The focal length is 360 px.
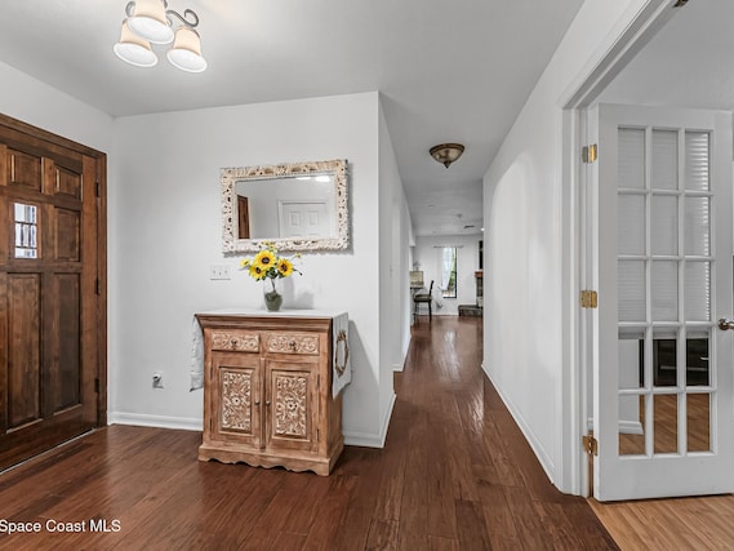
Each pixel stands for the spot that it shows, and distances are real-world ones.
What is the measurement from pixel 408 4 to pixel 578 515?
2.54 meters

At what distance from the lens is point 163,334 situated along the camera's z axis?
272 centimetres

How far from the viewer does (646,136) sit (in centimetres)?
186

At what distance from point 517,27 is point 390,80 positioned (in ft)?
2.56

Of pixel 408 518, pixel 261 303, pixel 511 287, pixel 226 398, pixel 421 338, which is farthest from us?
pixel 421 338

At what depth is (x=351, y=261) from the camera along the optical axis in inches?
96.0

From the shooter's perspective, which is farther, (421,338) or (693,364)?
(421,338)

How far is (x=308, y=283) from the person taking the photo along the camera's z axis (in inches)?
98.6

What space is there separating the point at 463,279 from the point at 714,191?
8676 mm

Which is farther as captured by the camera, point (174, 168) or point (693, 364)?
point (174, 168)

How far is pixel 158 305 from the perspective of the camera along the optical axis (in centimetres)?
272

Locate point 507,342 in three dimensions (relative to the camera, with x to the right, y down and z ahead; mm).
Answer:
(1263, 606, 3254)

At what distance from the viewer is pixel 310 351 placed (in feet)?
6.82

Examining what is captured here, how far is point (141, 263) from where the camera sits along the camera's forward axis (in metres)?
2.75

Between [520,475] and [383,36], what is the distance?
2534 mm

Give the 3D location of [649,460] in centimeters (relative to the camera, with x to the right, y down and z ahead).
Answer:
(142, 93, 184)

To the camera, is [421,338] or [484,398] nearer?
[484,398]

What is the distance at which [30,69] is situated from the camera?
2.14 metres

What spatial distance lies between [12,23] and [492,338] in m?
4.42

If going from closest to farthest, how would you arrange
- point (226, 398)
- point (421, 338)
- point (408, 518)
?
point (408, 518), point (226, 398), point (421, 338)

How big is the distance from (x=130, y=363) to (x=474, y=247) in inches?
358

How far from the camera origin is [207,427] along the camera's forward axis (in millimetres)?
2188

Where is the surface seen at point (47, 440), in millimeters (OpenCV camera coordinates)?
(-2114, 1089, 2301)
